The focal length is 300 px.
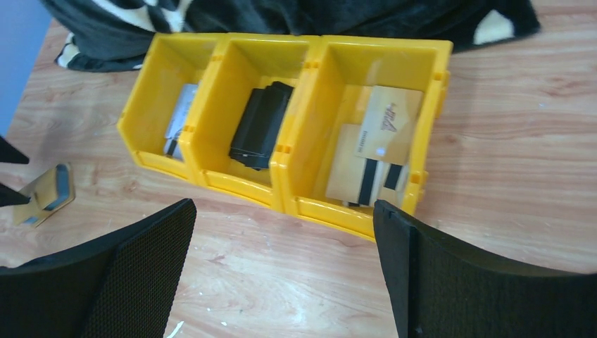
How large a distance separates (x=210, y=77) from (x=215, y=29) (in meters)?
0.06

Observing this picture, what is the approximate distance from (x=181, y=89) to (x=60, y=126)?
0.998ft

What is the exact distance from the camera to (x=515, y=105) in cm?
28.8

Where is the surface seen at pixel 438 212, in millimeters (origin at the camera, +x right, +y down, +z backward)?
(137, 43, -289)

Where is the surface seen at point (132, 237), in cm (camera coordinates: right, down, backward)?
(-5.1, 2.2, -9.4)

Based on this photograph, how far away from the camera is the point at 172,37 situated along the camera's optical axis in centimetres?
38.3

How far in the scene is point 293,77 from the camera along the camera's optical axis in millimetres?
382

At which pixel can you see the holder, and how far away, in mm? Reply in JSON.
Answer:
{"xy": [46, 194], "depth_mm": 497}

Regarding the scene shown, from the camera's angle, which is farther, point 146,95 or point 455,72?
point 146,95

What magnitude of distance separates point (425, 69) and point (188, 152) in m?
0.26

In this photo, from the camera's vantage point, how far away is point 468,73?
312mm

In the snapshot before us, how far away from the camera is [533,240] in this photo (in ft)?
0.84

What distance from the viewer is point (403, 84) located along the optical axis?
31.7cm

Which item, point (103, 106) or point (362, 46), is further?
point (103, 106)

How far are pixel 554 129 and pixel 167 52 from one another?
0.45m

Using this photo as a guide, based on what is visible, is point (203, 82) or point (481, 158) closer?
point (481, 158)

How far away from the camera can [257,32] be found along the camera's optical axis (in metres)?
0.33

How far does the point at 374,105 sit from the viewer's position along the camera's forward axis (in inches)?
13.04
